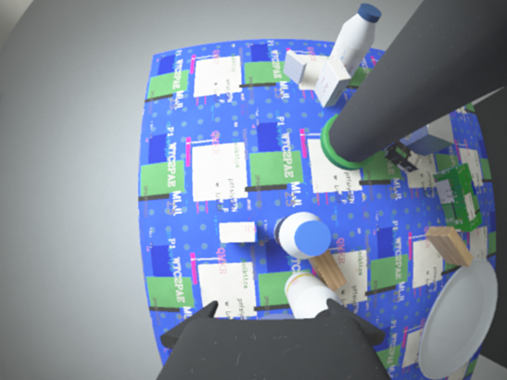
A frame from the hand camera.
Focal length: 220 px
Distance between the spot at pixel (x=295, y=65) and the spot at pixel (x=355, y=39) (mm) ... 102 millimeters
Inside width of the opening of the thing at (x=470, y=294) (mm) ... 271 millimeters
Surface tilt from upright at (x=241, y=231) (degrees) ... 90 deg
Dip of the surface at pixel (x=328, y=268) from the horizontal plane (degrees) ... 0 deg
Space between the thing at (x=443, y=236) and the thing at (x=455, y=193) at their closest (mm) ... 26 millimeters
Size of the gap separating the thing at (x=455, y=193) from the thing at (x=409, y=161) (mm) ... 59 millimeters
